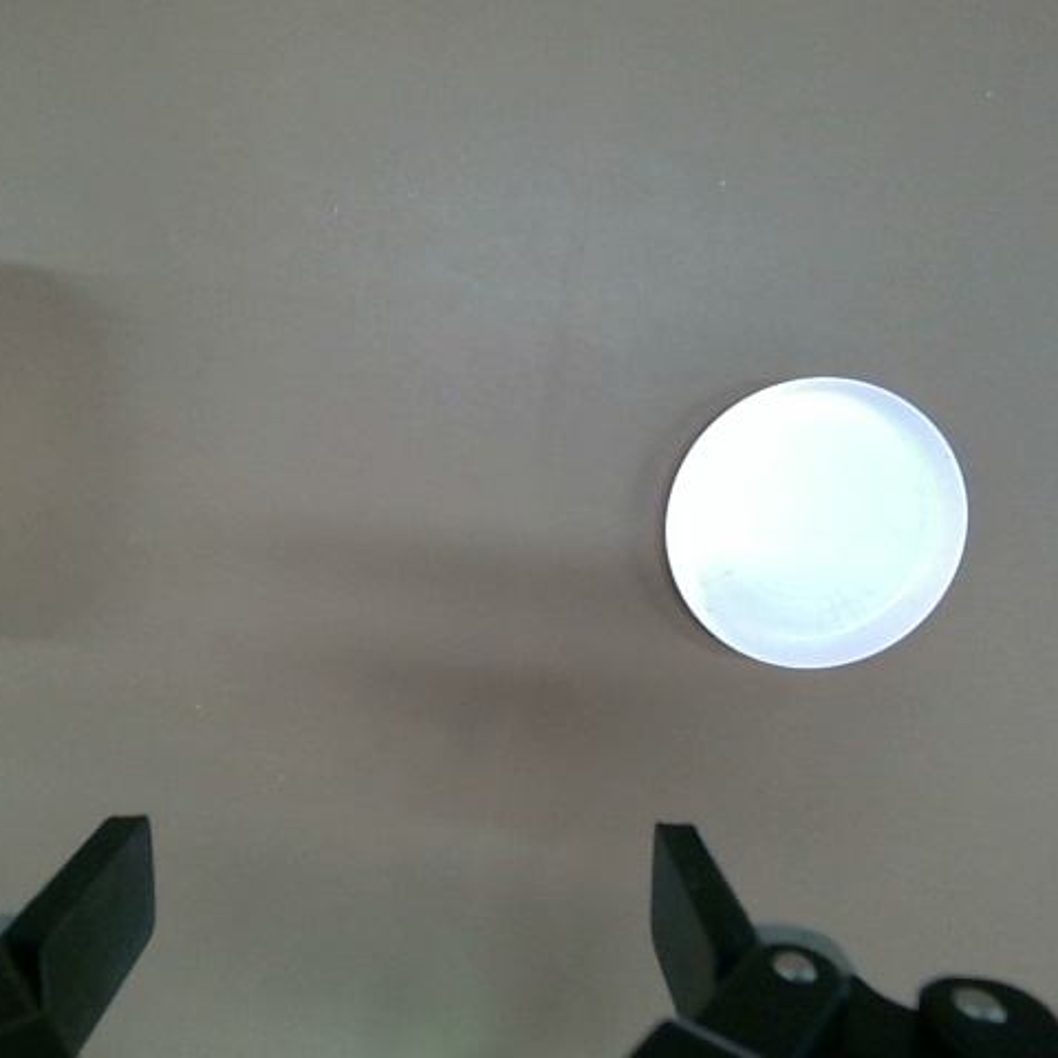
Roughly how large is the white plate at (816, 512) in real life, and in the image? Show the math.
Actual size ≈ 18.7 cm
Opposite edges: (666, 522), (966, 522)
Size in the image = 966 - 666 = 300 px
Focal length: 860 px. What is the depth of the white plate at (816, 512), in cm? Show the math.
Distance from the camera = focal length · actual size / size in the image = 860 · 18.7 / 300 = 53.6 cm
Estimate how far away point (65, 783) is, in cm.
62.2
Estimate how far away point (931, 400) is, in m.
0.53
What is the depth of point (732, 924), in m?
0.12
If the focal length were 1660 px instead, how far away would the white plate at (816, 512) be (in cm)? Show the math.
Distance from the camera = focal length · actual size / size in the image = 1660 · 18.7 / 300 = 103.5 cm
